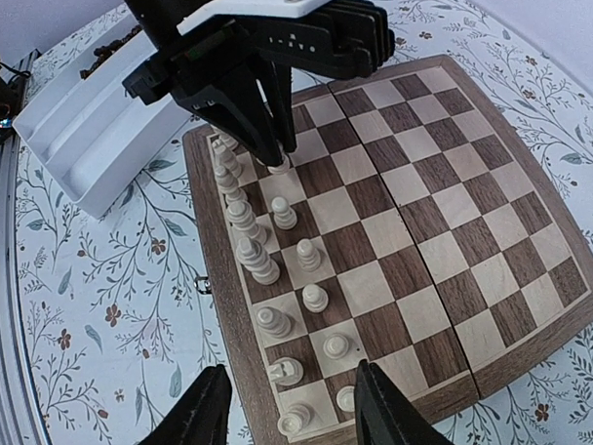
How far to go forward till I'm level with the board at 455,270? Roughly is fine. Around 10 cm
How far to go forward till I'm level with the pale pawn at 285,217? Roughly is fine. Around 14 cm
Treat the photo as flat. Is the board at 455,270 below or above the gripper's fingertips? Above
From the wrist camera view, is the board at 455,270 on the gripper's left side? No
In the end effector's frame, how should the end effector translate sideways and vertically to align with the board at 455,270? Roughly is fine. Right: 11 cm, down: 4 cm
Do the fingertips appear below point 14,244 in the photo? Yes
